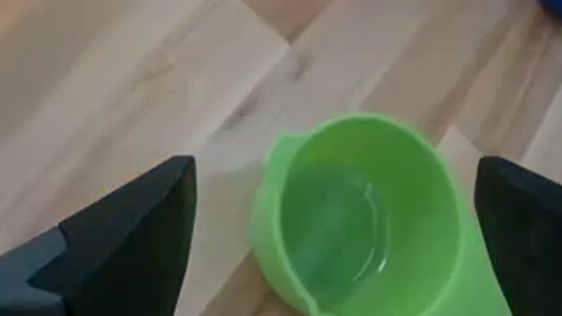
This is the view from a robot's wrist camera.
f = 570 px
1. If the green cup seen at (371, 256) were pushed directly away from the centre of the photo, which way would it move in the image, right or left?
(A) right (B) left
A
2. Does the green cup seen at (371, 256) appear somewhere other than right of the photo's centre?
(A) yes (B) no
B
